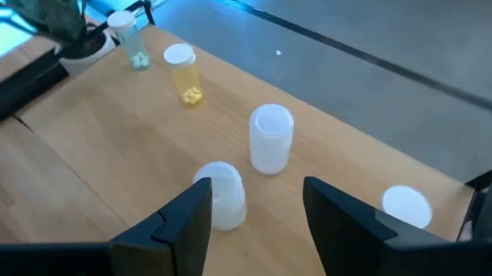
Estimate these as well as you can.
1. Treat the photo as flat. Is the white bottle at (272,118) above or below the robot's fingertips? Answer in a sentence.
The white bottle at (272,118) appears above the robot's fingertips in the photo.
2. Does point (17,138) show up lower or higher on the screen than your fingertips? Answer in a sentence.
In the camera image, point (17,138) appears higher than the fingertips.
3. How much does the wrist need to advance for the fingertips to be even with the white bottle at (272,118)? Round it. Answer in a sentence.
The approach depth from the fingertips to the white bottle at (272,118) is about 9 centimeters.
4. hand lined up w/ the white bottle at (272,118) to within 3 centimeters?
Yes.
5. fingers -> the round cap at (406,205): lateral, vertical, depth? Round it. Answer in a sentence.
To land the fingertips on the round cap at (406,205), translate the gripper 9 centimeters to the right, 3 centimeters down and 3 centimeters forward.
